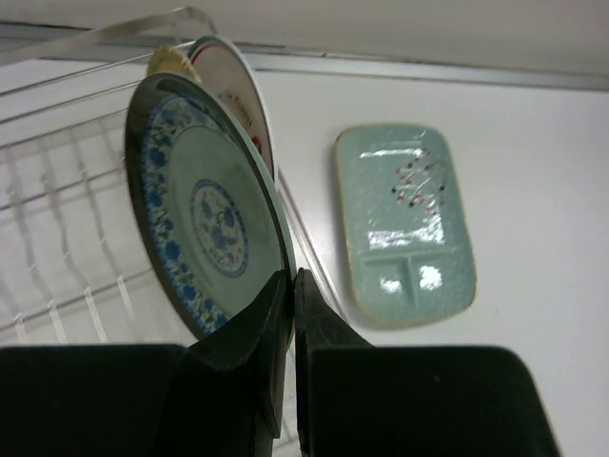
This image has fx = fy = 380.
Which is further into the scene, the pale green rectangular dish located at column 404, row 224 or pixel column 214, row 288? pale green rectangular dish located at column 404, row 224
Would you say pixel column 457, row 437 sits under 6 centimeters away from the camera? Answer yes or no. Yes.
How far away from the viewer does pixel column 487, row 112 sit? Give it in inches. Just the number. 18.5
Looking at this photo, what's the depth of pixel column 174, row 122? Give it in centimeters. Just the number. 19.4
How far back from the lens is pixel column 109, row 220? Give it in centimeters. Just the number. 37.7
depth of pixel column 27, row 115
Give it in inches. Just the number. 15.4
